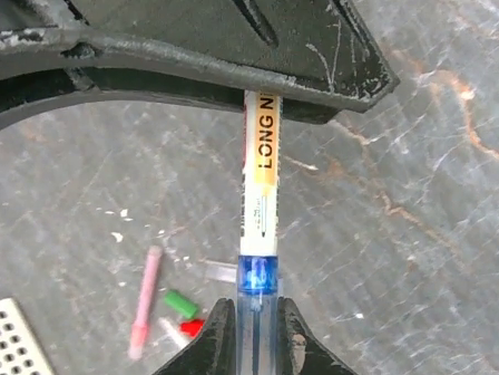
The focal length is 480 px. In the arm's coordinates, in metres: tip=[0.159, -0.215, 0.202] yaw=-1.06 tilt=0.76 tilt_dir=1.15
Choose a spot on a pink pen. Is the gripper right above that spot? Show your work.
Pink pen: at (139, 328)
Going straight down, the gripper lands at: (408, 197)
Offset right in the picture: about -0.229 m
Offset up in the picture: about -0.140 m
Picture right, in the arm's axes = (cos(yaw), sin(yaw)) = (cos(-1.06), sin(-1.06)) = (0.489, -0.872)
Picture up, in the arm's axes = (-sin(yaw), cos(yaw)) = (0.872, 0.489)
Move = offset right * picture right + offset up * picture up = -0.229 * (0.489, -0.872) + (-0.140) * (0.872, 0.489) = (-0.234, 0.131) m
Target = tip + move = (0.159, -0.215) + (-0.234, 0.131) = (-0.075, -0.084) m
Length of the move = sqrt((-0.234)^2 + 0.131^2) = 0.268 m
Lined up (within 0.02 m)? 0.268 >= 0.02, so no
